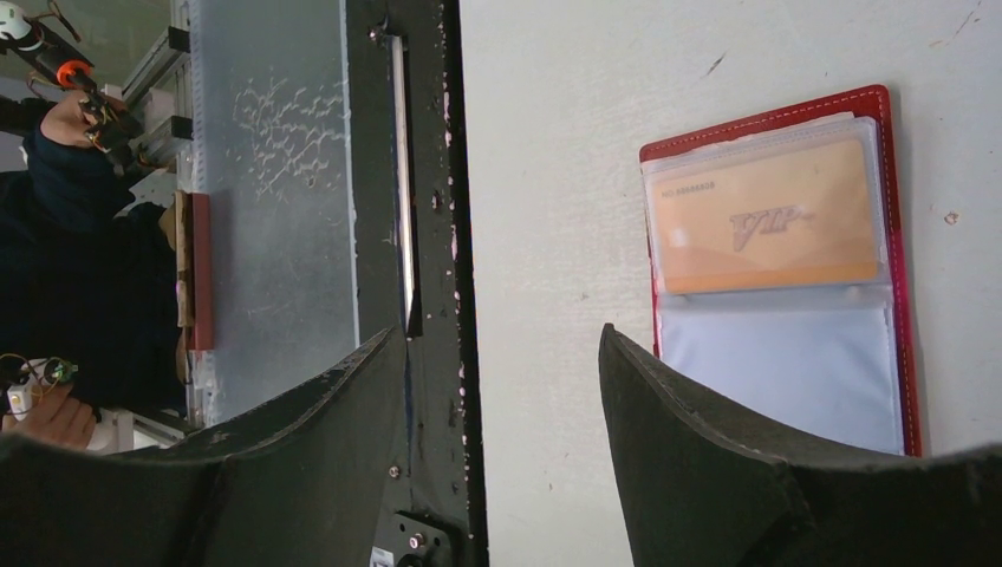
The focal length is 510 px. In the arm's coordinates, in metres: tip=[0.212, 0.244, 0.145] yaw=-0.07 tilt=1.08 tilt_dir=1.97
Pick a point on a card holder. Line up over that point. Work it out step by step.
Card holder: at (781, 278)
Where the gripper would land: (673, 319)
Offset right in the picture ≈ 0.049 m
Offset up in the picture ≈ 0.019 m
Picture right, in the arm's axes = (cos(yaw), sin(yaw)) = (cos(-0.07), sin(-0.07)) = (0.998, -0.070)
Picture up, in the arm's axes = (-sin(yaw), cos(yaw)) = (0.070, 0.998)
Move = offset right × picture right + offset up × picture up = 0.049 × (0.998, -0.070) + 0.019 × (0.070, 0.998) = (0.050, 0.016) m
Goal = tip + move = (0.212, 0.244) + (0.050, 0.016) = (0.262, 0.260) m
Length of the move = √(0.050² + 0.016²) = 0.052 m
Already lined up (within 0.02 m)? 0.052 ≥ 0.02, so no
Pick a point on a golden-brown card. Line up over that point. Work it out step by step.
Golden-brown card: at (763, 221)
Where the gripper would land: (673, 319)
Offset right in the picture ≈ 0.042 m
Offset up in the picture ≈ 0.044 m
Picture right, in the arm's axes = (cos(yaw), sin(yaw)) = (cos(-0.07), sin(-0.07)) = (0.998, -0.070)
Picture up, in the arm's axes = (-sin(yaw), cos(yaw)) = (0.070, 0.998)
Move = offset right × picture right + offset up × picture up = 0.042 × (0.998, -0.070) + 0.044 × (0.070, 0.998) = (0.045, 0.041) m
Goal = tip + move = (0.212, 0.244) + (0.045, 0.041) = (0.257, 0.285) m
Length of the move = √(0.045² + 0.041²) = 0.061 m
Already lined up (within 0.02 m)? 0.061 ≥ 0.02, so no
